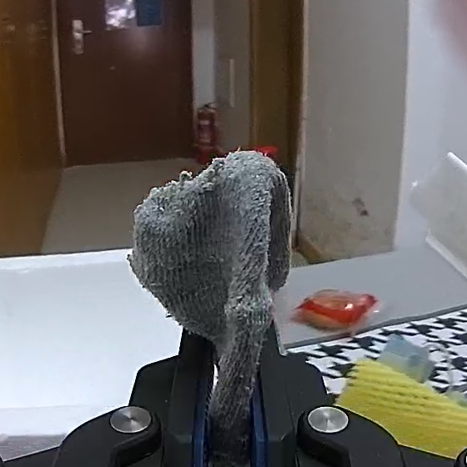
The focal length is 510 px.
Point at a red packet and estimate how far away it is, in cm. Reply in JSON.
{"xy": [335, 311], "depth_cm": 52.4}
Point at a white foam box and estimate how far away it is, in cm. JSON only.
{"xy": [22, 340], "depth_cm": 33.0}
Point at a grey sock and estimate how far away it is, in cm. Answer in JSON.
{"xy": [223, 257], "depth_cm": 8.6}
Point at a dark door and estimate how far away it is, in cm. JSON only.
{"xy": [127, 23], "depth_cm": 372.1}
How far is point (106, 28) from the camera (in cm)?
369.5
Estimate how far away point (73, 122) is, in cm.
383.4
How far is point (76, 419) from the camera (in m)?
0.186
